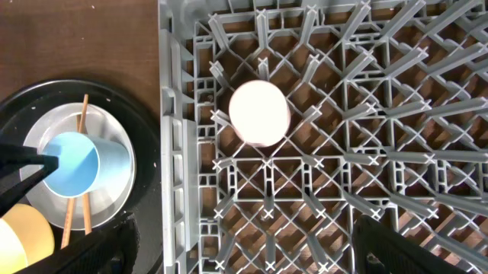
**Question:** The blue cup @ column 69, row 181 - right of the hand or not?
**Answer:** no

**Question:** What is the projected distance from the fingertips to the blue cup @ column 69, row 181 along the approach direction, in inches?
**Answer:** 7.0 in

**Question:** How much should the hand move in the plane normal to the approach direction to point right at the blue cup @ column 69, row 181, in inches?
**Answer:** left: 8.4 in, down: 4.1 in

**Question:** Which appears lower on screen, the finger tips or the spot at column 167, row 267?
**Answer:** the spot at column 167, row 267

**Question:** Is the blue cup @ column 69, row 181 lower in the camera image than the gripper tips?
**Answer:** no

